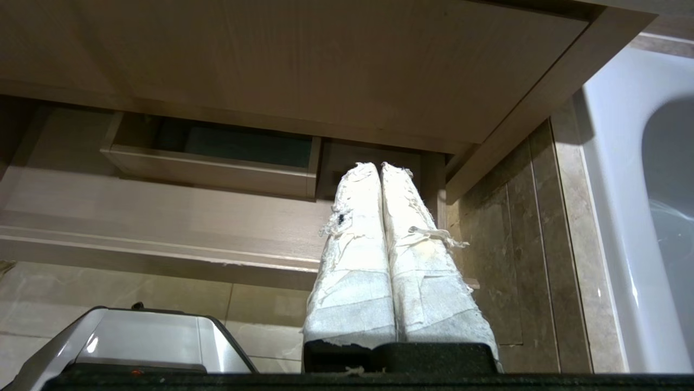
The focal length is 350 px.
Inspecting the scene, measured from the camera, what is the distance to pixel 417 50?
0.423 m

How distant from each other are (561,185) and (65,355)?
884 millimetres

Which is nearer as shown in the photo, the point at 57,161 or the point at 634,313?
the point at 634,313

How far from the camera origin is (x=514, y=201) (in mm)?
619

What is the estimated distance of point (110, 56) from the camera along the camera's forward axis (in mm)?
469

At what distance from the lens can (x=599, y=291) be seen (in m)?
0.466

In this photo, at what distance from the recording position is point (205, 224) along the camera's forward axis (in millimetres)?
722

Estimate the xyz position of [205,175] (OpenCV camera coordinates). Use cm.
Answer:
(-29.2, -4.3, 70.3)

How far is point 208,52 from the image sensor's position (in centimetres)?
45.0

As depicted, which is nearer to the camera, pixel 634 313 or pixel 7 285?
pixel 634 313

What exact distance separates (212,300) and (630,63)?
1.004 m

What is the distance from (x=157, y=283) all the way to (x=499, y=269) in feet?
2.620

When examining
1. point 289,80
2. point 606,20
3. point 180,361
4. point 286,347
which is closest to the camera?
point 606,20

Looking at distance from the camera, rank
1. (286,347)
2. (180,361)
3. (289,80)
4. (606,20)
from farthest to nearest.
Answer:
(286,347)
(180,361)
(289,80)
(606,20)

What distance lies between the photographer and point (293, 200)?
0.764 meters

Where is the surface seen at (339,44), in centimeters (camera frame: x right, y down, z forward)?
(-1.3, -18.4, 42.3)

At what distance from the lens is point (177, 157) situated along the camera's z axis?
25.94 inches

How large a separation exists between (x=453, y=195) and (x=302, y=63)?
505 mm

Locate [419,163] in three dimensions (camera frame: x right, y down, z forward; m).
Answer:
(0.163, -0.078, 0.820)

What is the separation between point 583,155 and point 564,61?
17.0 cm

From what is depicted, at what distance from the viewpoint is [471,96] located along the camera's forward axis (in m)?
0.497

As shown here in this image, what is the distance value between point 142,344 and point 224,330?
5.69 inches

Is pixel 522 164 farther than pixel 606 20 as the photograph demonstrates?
Yes
